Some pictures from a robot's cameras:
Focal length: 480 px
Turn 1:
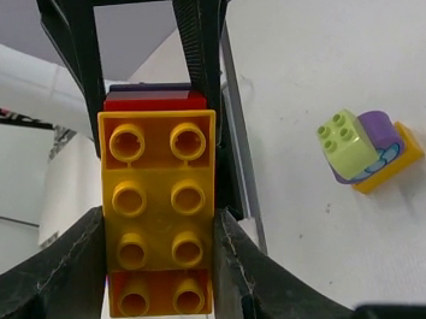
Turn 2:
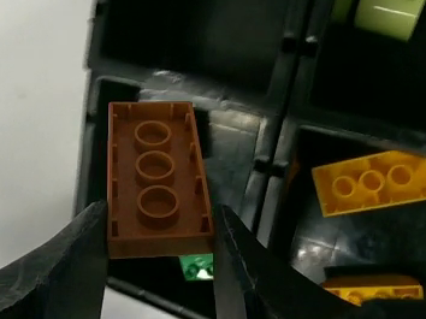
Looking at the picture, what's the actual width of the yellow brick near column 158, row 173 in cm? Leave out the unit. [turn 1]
3.1

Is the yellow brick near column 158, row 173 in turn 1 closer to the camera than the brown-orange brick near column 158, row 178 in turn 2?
yes

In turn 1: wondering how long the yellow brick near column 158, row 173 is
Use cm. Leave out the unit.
4.6

